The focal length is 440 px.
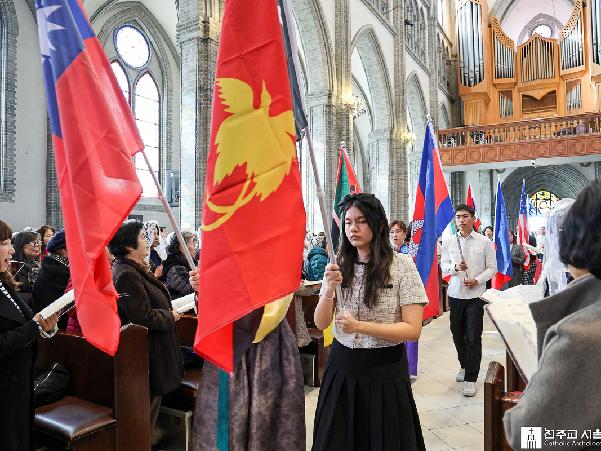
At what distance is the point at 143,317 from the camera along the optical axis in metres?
2.48

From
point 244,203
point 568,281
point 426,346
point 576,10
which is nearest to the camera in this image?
point 244,203

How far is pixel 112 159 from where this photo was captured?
75.1 inches

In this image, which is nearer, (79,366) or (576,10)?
(79,366)

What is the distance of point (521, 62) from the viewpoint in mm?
19000

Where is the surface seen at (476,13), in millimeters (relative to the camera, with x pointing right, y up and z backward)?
(7848, 9412, -19414)

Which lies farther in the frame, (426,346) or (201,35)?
(201,35)

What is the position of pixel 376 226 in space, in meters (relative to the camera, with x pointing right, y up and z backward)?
(0.35, -0.01, -2.02)

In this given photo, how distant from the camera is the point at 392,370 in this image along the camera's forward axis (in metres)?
1.96

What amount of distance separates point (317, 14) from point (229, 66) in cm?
1008

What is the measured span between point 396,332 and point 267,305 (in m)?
0.67

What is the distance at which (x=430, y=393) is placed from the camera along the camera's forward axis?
4085mm

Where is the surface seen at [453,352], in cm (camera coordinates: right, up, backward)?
(194, -161, -555)

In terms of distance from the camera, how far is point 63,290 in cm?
303

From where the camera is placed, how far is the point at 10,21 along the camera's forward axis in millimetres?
9042

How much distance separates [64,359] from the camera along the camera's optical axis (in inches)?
102

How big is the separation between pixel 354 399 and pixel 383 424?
157mm

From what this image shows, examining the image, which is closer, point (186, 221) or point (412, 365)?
point (412, 365)

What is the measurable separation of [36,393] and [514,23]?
82.2 feet

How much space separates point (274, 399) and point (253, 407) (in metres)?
0.12

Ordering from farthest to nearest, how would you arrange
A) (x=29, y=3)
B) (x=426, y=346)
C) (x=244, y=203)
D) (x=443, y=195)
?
(x=29, y=3) → (x=426, y=346) → (x=443, y=195) → (x=244, y=203)

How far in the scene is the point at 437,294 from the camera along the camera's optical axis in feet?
14.2

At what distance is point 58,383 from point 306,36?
10.2m
